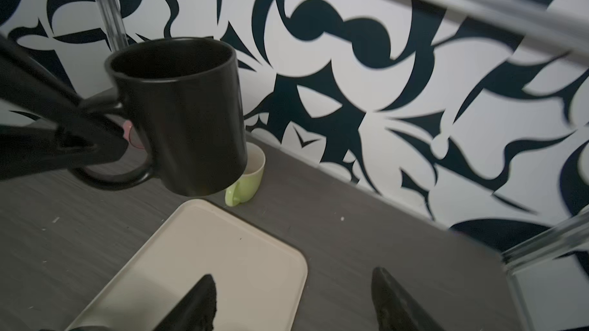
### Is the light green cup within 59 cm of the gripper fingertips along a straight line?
Yes.

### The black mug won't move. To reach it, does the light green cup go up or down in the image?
Up.

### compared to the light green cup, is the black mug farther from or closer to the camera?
Closer.

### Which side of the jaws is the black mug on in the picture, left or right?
Left.

